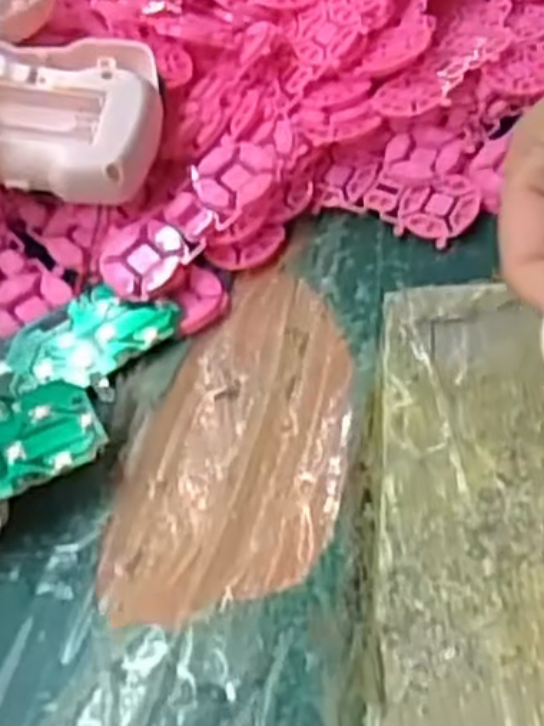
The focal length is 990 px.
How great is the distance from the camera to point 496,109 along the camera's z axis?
40.0 centimetres

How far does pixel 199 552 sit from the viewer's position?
0.31m

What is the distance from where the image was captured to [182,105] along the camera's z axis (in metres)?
0.41

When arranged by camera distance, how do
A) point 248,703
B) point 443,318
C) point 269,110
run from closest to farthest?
point 248,703
point 443,318
point 269,110

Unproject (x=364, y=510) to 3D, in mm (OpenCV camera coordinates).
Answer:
(26, 40, 283)

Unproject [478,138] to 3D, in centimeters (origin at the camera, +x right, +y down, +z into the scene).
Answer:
(8.6, -9.3, 39.8)

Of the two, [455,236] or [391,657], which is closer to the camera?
[391,657]

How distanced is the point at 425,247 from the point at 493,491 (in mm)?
125

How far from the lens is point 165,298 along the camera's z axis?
369 mm

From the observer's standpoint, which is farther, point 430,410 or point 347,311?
point 347,311

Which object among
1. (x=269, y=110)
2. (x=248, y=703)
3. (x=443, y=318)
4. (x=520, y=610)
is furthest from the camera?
(x=269, y=110)

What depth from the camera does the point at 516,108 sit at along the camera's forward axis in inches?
15.78

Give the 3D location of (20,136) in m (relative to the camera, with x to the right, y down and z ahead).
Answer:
(-0.092, -0.084, 0.375)

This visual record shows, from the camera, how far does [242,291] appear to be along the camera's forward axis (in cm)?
37.5

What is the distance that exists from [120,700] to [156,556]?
1.63 inches

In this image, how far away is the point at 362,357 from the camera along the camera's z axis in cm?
34.1

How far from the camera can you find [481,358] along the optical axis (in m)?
0.30

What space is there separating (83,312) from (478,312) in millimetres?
144

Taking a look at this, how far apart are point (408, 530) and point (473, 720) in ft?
0.17

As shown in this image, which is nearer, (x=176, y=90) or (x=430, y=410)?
(x=430, y=410)

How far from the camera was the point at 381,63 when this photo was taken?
0.40 m

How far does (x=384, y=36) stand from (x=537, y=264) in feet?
0.61

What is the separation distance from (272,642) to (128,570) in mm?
51
